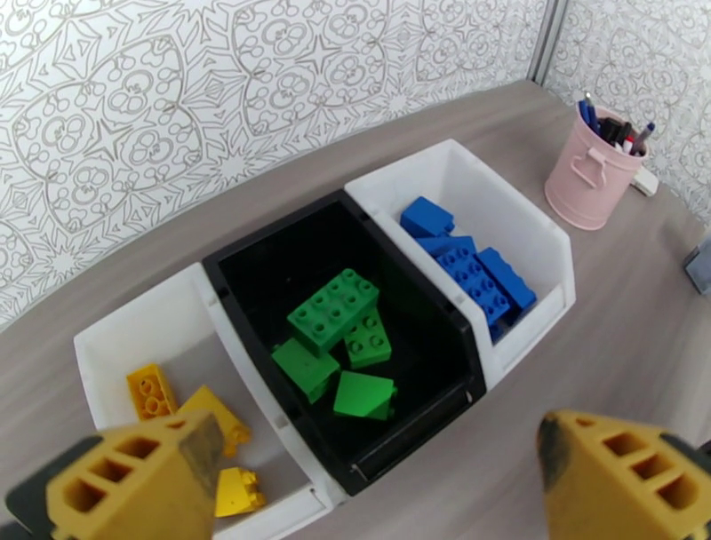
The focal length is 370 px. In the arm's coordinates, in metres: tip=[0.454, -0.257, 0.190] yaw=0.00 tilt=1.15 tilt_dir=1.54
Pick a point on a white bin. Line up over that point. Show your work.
White bin: pixel (443, 173)
Where the gripper would land: (362, 475)
Offset right in the picture ≈ 0.073 m
Offset up in the picture ≈ 0.256 m
Picture right, in the arm's axes = (cos(yaw), sin(yaw)) = (cos(0.00), sin(0.00)) = (1.000, 0.000)
Picture up, in the arm's axes = (-sin(yaw), cos(yaw)) = (0.000, 1.000)
Move = offset right × picture right + offset up × picture up = 0.073 × (1.000, 0.000) + 0.256 × (0.000, 1.000) = (0.073, 0.256) m
Target = tip + move = (0.454, -0.257) + (0.073, 0.256) = (0.527, -0.001) m
Length of the move = √(0.073² + 0.256²) = 0.266 m
Lined up before the move (within 0.02 m)? 0.266 ≥ 0.02, so no
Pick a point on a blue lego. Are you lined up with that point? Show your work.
Blue lego: pixel (423, 218)
Where the gripper would land: (362, 475)
Offset right in the picture ≈ 0.052 m
Offset up in the picture ≈ 0.212 m
Picture right, in the arm's axes = (cos(yaw), sin(yaw)) = (cos(0.00), sin(0.00)) = (1.000, 0.000)
Picture up, in the arm's axes = (-sin(yaw), cos(yaw)) = (0.000, 1.000)
Move = offset right × picture right + offset up × picture up = 0.052 × (1.000, 0.000) + 0.212 × (0.000, 1.000) = (0.052, 0.212) m
Target = tip + move = (0.454, -0.257) + (0.052, 0.212) = (0.506, -0.045) m
Length of the move = √(0.052² + 0.212²) = 0.218 m
Lined up (within 0.02 m)? 0.218 ≥ 0.02, so no
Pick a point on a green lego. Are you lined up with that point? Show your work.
Green lego: pixel (329, 313)
Where the gripper would land: (362, 475)
Offset right in the picture ≈ -0.023 m
Offset up in the picture ≈ 0.105 m
Picture right, in the arm's axes = (cos(yaw), sin(yaw)) = (cos(0.00), sin(0.00)) = (1.000, 0.000)
Picture up, in the arm's axes = (-sin(yaw), cos(yaw)) = (0.000, 1.000)
Move = offset right × picture right + offset up × picture up = -0.023 × (1.000, 0.000) + 0.105 × (0.000, 1.000) = (-0.023, 0.105) m
Target = tip + move = (0.454, -0.257) + (-0.023, 0.105) = (0.431, -0.152) m
Length of the move = √((-0.023)² + 0.105²) = 0.107 m
Lined up (within 0.02 m)? 0.107 ≥ 0.02, so no
